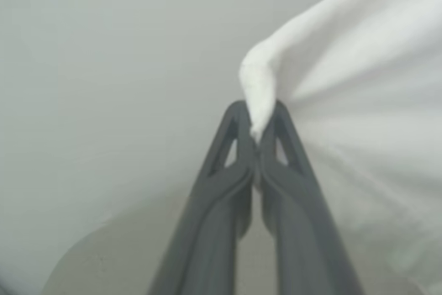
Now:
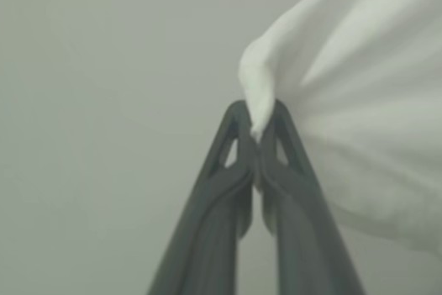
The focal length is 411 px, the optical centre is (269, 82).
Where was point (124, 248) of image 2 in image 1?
[62, 45]
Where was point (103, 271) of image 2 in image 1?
[41, 64]
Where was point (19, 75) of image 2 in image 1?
out of view
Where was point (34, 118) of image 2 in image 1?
out of view
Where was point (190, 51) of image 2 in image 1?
out of view
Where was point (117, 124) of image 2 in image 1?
out of view
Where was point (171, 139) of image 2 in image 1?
out of view
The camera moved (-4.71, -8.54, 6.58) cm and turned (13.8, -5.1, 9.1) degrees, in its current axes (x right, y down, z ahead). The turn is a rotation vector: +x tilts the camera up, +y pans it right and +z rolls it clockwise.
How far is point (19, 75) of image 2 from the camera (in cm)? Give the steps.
Match in image 1: out of view, so can't triangulate
Depth by eye ~ 49.1 cm
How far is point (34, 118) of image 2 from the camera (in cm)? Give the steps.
Match in image 1: out of view, so can't triangulate
Depth by eye ~ 50.4 cm
